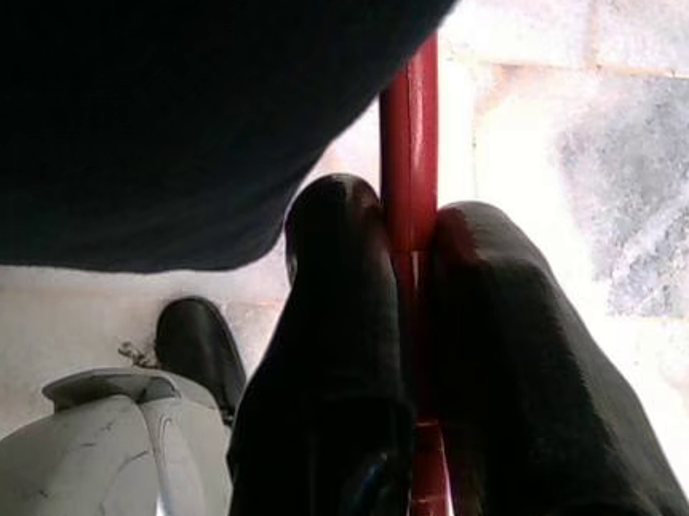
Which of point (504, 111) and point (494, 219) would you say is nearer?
point (494, 219)

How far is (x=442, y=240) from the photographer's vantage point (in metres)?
0.086

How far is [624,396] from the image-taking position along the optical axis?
0.064 meters

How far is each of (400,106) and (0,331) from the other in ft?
2.072

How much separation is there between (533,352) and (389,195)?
1.36 inches

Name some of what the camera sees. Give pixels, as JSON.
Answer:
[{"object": "thin red hanger", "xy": [411, 122]}]

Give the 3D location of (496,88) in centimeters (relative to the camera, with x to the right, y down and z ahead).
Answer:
(15.4, -17.3, 65.1)

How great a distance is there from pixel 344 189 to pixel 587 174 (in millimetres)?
632

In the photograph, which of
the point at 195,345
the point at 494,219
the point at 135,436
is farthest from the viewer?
the point at 195,345

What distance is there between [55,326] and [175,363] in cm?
13.0

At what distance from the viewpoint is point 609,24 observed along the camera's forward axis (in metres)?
0.660

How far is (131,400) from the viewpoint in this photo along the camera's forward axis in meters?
0.303

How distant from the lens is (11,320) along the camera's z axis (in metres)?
0.615

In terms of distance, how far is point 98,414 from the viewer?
0.266m

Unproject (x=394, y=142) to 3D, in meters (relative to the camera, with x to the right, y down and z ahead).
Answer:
(0.007, -0.016, 0.089)

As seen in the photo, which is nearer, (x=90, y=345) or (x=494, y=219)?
(x=494, y=219)

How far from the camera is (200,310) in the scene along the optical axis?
62.0cm

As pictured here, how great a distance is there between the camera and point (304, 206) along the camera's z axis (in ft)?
0.281
